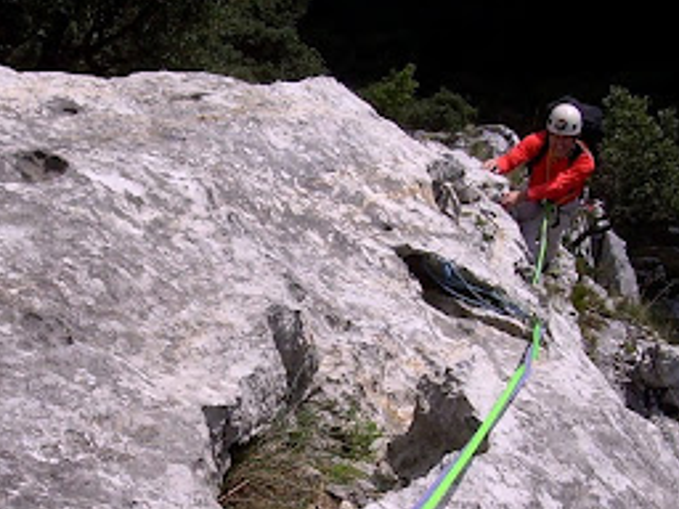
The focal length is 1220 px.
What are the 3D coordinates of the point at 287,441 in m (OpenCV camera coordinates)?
(-0.23, 0.82, 5.33)

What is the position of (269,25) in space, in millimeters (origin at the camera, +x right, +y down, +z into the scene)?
(-1505, -4760, 26220)

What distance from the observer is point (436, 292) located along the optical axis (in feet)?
22.4

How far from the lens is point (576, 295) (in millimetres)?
11154

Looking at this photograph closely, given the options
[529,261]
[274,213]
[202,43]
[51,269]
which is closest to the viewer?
[51,269]

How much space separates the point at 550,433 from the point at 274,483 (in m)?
1.34

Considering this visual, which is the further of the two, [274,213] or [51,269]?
[274,213]

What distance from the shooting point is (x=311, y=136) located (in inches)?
282

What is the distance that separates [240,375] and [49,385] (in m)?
0.82

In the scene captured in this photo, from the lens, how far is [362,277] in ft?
21.2

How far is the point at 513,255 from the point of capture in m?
7.69

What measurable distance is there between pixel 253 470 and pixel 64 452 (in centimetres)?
116

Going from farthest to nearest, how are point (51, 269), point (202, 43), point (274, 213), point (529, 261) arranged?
1. point (202, 43)
2. point (529, 261)
3. point (274, 213)
4. point (51, 269)

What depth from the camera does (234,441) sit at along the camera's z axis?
480cm

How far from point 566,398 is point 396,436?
88 centimetres

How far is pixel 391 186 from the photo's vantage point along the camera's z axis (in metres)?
7.29

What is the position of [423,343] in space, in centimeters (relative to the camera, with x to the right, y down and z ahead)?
(42, 45, 624)

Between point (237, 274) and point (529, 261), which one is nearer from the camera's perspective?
point (237, 274)

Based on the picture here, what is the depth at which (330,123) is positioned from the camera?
744cm

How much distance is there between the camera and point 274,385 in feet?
16.5

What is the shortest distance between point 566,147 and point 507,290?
2222 mm

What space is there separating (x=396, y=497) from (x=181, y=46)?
53.1 feet
